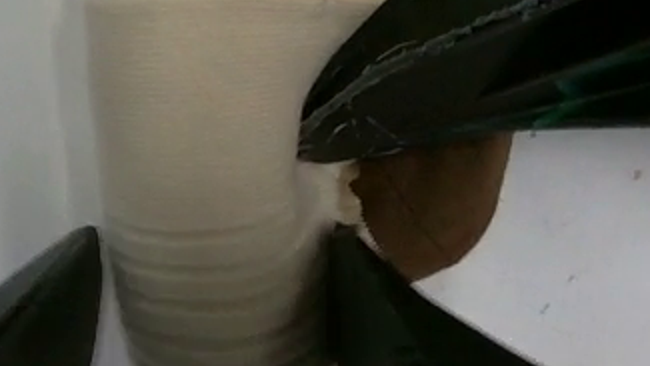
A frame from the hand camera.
Suppose the right side of the image were blacked out. Would the roll near (x=215, y=295) be hidden?
No.

Measuring distance in pixels from the image's bottom edge, which of the roll near (x=215, y=295) or the short cylinder near (x=205, y=115) is farther?
The short cylinder.

If the camera rolled a full turn around its lens axis, which side of the image would the roll near (x=215, y=295) be on, right or left?
Left.

